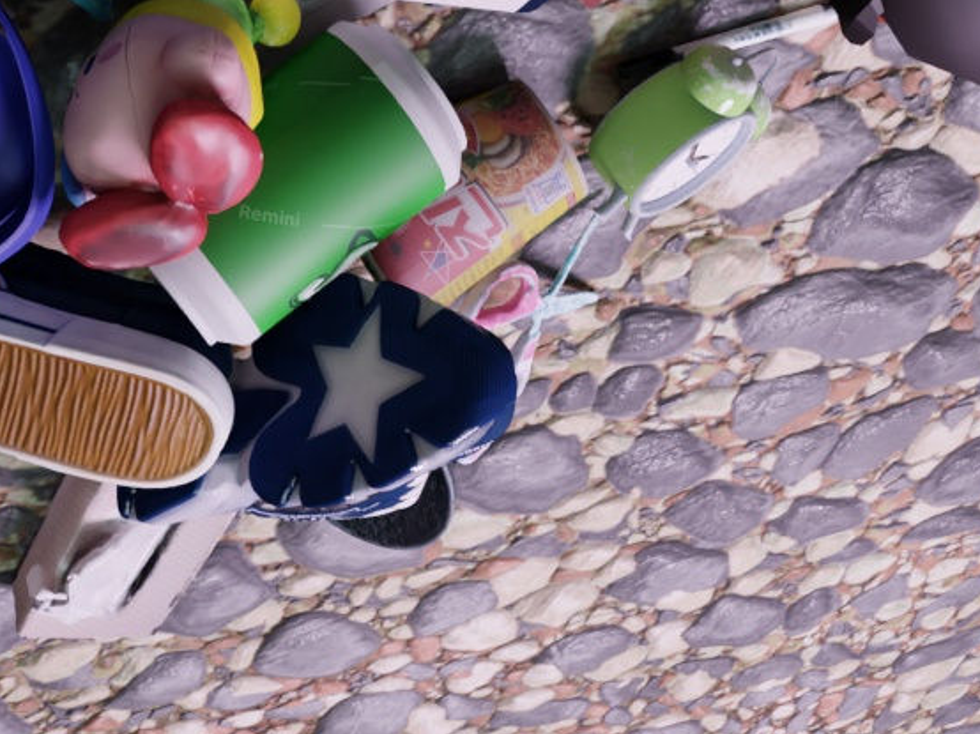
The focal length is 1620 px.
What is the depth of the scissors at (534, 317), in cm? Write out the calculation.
Opposite edges: (609, 195), (450, 463)
Actual span across the line of sight ≈ 17.1 cm
Span in the image = √((609 − 450)² + (463 − 195)²) = 312 px
Distance from the camera = focal length × actual span ÷ span in the image = 1620 × 17.1 ÷ 312 = 88.8 cm
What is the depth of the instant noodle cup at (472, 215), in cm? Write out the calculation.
Opposite edges: (377, 274), (554, 120)
Actual span across the line of sight ≈ 11.4 cm
Span in the image = √((554 − 377)² + (274 − 120)²) = 235 px
Distance from the camera = focal length × actual span ÷ span in the image = 1620 × 11.4 ÷ 235 = 78.6 cm
